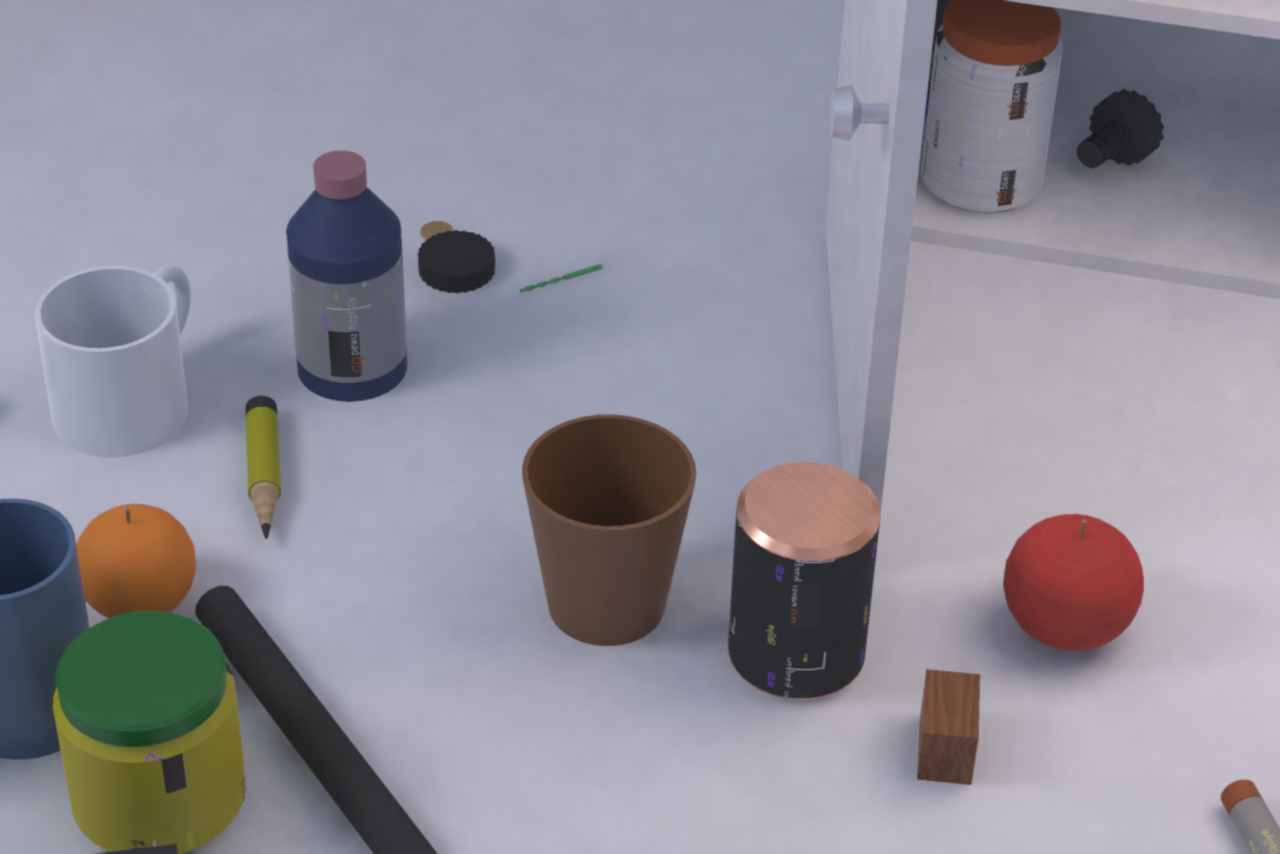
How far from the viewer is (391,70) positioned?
1848mm

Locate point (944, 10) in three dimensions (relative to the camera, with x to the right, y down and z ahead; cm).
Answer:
(19.2, -26.3, 166.2)

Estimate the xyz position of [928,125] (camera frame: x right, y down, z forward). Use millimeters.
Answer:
(187, -195, 1704)

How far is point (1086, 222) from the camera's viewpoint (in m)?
1.708

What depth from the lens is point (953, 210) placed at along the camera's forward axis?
1.715 metres

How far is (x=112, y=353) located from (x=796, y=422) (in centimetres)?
40.1

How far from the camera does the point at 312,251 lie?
4.952 ft

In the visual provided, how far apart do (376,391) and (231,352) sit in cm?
10.0

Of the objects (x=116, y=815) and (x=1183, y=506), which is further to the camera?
(x=1183, y=506)

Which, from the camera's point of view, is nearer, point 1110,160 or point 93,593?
point 93,593

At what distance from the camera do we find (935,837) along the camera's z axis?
132.6 centimetres

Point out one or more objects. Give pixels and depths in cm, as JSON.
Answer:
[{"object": "jar", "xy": [149, 732], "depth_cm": 124.5}, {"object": "cap", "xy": [456, 261], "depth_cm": 165.9}]

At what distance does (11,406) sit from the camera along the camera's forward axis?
156.4 centimetres

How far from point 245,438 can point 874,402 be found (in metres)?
0.388

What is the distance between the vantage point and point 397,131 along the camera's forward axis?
1791mm

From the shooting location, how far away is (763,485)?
136.0 cm

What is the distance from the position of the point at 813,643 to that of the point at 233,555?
0.337m

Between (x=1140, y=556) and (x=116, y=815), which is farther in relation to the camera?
(x=1140, y=556)
